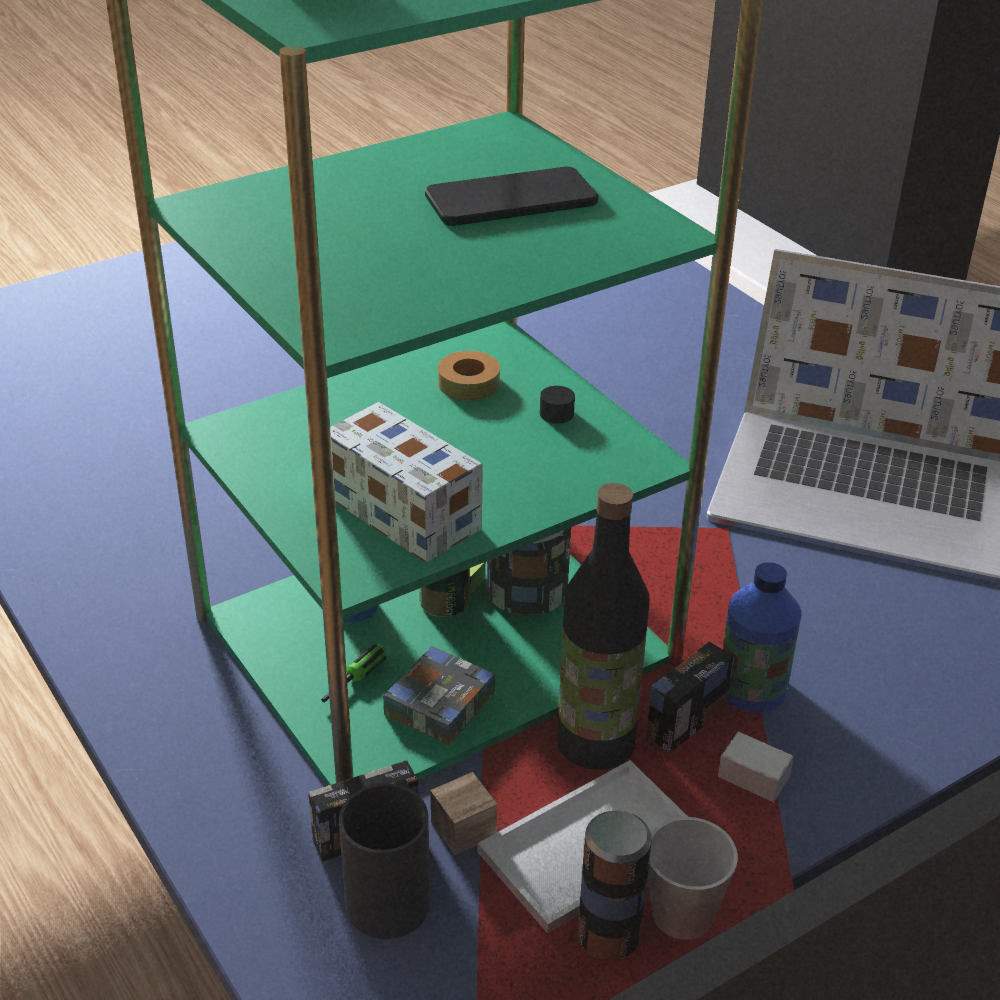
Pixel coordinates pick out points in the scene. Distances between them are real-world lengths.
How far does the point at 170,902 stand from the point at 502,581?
940 millimetres

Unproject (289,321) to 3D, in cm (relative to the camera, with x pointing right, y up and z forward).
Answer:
(-15.9, 13.5, 112.5)

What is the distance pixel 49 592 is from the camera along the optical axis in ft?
5.259

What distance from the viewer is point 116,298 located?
2.104 metres

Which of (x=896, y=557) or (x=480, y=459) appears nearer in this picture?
(x=480, y=459)

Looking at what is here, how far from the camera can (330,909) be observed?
1.281 metres

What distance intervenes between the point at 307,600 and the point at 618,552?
0.436m

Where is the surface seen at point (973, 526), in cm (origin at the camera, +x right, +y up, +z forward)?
(54.1, -3.0, 169.9)

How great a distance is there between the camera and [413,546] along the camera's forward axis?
1.269m

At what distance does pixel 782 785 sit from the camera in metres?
1.389

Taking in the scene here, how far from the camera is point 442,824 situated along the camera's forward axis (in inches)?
52.39

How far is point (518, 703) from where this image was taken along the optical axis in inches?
57.69

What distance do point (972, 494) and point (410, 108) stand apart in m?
3.093

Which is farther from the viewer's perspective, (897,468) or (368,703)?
(897,468)

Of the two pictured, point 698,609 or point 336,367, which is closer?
point 336,367

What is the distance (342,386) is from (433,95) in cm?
328.5

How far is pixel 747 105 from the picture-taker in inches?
45.70
